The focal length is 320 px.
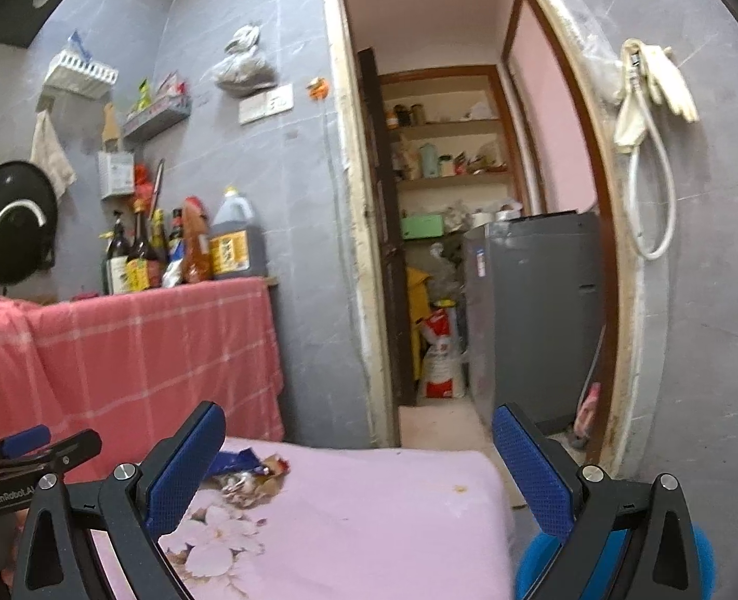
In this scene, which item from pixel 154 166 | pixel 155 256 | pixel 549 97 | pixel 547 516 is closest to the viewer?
pixel 547 516

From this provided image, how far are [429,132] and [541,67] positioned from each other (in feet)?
3.061

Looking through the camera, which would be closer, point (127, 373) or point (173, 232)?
point (127, 373)

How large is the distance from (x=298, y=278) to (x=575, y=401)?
1.118 m

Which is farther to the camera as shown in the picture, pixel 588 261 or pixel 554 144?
pixel 554 144

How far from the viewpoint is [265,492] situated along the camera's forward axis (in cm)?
29.6

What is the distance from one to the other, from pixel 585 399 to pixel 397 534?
3.742 ft

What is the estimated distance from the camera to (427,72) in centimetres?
175.3

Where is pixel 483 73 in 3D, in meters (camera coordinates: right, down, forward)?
(0.795, -1.550, 1.677)

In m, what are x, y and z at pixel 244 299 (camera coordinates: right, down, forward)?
(-0.261, -0.003, 0.638)

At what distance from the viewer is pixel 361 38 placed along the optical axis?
1652 millimetres

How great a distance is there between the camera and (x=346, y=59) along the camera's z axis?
71.2 centimetres

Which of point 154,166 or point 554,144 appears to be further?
point 554,144

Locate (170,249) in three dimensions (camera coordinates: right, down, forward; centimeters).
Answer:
(-56.7, -14.9, 78.2)

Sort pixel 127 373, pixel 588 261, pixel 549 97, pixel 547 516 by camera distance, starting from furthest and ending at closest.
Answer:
pixel 549 97, pixel 588 261, pixel 127 373, pixel 547 516

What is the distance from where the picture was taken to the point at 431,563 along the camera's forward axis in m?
0.184

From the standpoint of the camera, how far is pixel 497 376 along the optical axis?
1.077 metres

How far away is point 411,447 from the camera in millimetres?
1204

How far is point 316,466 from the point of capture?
1.164 feet

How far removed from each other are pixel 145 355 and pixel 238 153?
25.42 inches

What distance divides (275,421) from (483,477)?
546 millimetres

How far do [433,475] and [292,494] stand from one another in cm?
15.8

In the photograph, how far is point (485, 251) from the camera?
1068mm
